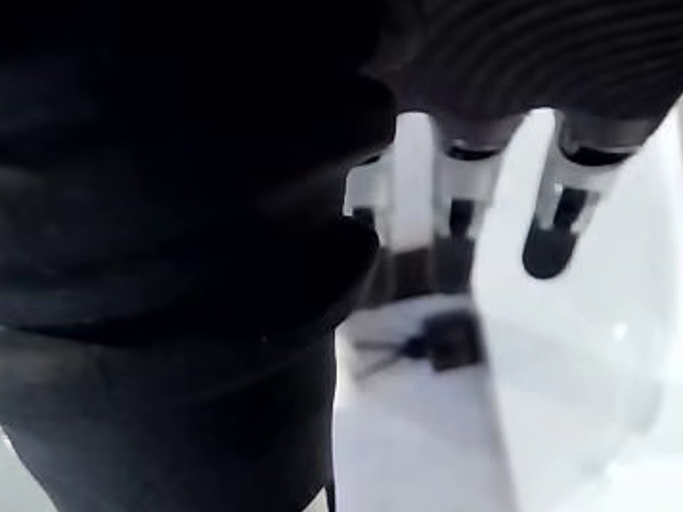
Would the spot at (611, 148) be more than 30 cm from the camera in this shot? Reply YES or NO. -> NO
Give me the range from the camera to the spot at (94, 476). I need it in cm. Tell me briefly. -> The range from the camera to the spot at (94, 476) is 6.6 cm.
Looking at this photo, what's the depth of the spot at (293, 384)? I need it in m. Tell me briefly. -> The spot at (293, 384) is at a depth of 0.068 m.
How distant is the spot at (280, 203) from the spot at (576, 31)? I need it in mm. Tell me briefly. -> The spot at (576, 31) and the spot at (280, 203) sit about 53 mm from each other.
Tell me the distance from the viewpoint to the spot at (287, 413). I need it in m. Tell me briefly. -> The camera is separated from the spot at (287, 413) by 0.069 m.
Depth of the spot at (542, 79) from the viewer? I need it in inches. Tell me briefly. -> The estimated depth of the spot at (542, 79) from the camera is 3.7 in.
